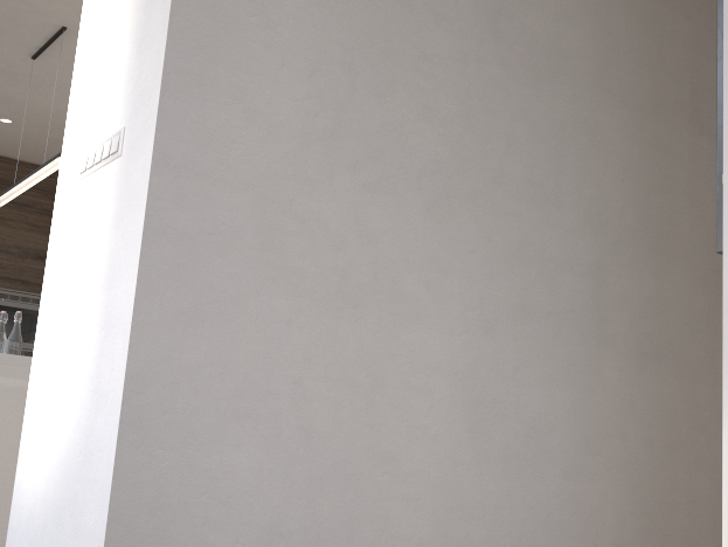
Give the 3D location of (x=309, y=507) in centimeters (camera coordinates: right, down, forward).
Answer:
(-14, 60, 269)

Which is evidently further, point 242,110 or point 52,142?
point 52,142

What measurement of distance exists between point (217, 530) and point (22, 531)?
67 cm

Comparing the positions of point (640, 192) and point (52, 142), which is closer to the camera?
point (640, 192)

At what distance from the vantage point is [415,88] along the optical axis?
3.07 m

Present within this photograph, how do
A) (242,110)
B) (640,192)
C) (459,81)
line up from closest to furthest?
(242,110) < (459,81) < (640,192)

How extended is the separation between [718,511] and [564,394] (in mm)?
841

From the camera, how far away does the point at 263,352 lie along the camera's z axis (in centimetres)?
268

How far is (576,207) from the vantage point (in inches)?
133

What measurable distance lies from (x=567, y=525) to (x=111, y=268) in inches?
61.9

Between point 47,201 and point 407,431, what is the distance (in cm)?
509

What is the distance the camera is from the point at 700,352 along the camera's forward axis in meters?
3.64

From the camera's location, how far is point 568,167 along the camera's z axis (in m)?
3.39

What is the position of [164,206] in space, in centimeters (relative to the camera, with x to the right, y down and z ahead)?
(-48, -16, 258)

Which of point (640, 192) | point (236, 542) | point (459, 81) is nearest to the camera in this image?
point (236, 542)

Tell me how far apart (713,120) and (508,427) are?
1580mm

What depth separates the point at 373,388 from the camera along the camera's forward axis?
2.85 m

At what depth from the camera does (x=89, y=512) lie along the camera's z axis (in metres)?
2.50

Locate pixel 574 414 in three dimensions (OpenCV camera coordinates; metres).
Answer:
(0.67, 0.45, 3.26)

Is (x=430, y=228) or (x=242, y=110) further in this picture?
(x=430, y=228)

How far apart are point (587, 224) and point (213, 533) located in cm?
161

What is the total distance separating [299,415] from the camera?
8.89 ft

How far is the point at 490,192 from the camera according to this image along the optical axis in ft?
10.4
